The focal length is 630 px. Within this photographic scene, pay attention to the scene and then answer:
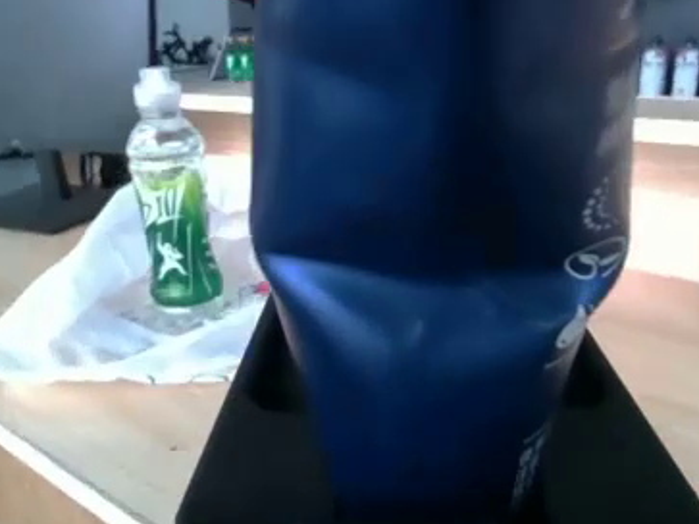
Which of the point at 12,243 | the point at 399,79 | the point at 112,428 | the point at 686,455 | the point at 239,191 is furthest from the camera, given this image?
the point at 12,243

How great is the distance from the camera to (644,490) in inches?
2.76

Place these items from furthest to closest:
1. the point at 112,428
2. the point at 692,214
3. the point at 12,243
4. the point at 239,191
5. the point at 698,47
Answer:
1. the point at 698,47
2. the point at 12,243
3. the point at 239,191
4. the point at 692,214
5. the point at 112,428

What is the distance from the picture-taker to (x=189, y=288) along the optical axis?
1.948ft

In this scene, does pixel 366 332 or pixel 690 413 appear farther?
pixel 690 413

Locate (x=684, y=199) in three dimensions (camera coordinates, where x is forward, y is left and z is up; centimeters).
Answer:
(60.3, -32.3, 6.0)

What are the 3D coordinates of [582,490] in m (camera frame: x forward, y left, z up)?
(0.070, -0.026, -0.025)

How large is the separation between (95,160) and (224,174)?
17.29 inches

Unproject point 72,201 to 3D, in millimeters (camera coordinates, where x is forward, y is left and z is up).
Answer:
(1015, 445, 97)

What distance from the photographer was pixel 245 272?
678 millimetres

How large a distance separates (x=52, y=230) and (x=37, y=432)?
1.669 feet

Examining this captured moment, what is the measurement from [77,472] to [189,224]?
0.235 metres

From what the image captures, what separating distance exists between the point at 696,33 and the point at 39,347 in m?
2.008

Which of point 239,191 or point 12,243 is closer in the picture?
point 239,191

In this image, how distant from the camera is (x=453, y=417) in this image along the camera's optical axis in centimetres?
6.2

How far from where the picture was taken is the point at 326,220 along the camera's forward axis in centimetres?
5.6

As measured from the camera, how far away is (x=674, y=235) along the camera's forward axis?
0.623 metres

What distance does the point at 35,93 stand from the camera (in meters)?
0.893

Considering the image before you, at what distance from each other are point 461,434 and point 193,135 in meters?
0.536

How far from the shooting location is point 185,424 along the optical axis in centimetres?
46.1

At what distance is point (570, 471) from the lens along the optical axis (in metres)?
0.072

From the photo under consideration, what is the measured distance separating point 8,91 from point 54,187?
164 millimetres
